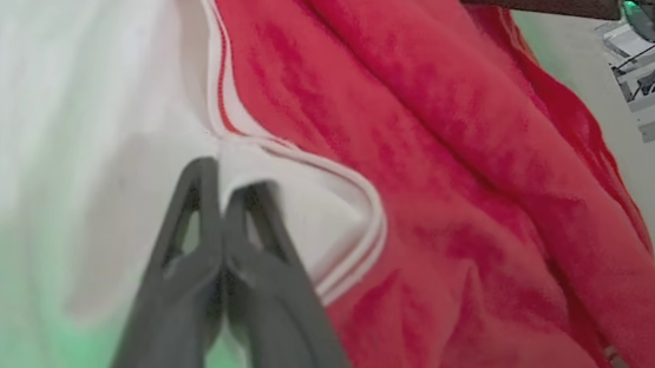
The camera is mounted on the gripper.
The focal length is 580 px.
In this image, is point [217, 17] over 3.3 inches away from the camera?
yes
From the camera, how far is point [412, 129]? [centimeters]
22.4
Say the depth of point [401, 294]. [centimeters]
18.2
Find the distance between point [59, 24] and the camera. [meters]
0.119
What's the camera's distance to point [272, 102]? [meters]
0.167
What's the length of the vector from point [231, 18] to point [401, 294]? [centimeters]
9.5
